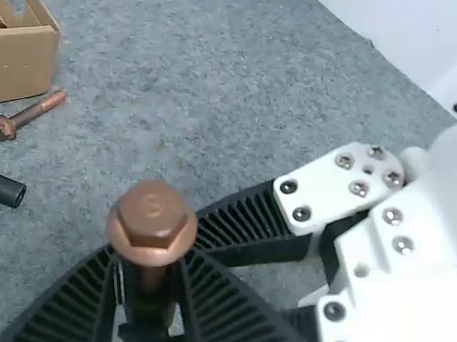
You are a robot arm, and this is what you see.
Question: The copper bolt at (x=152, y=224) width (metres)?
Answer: 0.019 metres wide.

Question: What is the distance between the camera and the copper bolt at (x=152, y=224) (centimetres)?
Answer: Approximately 9.4 centimetres.

